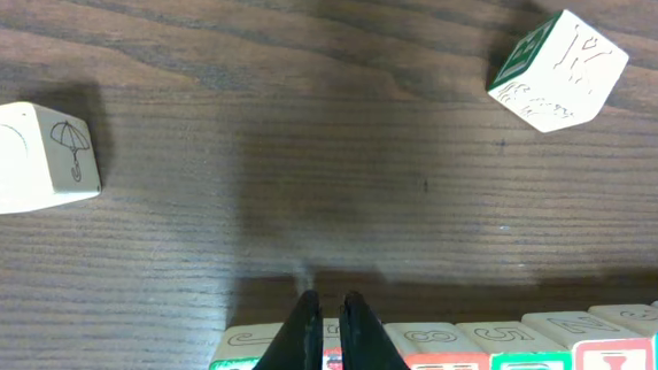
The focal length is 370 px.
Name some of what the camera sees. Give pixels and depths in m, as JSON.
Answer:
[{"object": "umbrella block", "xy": [28, 155], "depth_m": 0.112}, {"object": "green-faced block", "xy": [246, 357], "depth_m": 0.119}]

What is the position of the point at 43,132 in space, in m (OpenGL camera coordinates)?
(-0.088, 0.016, -0.114)

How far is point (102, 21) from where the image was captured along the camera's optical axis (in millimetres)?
144

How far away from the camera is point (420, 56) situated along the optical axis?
156 millimetres

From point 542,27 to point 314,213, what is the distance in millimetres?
114

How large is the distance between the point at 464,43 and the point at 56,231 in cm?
18.1

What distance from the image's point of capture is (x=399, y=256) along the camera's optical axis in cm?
15.4

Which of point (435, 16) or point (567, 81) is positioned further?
point (435, 16)

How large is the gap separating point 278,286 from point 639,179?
0.541 ft

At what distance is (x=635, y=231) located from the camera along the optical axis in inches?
6.45

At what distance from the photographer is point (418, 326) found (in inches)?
5.82

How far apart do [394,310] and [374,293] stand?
0.011 metres

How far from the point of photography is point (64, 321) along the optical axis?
0.462 feet

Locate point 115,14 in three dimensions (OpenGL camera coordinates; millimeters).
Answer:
(-84, 67, -145)

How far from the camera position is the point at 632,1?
16.6 cm

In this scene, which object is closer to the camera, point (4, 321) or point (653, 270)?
point (4, 321)

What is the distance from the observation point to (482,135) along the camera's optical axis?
0.158 metres
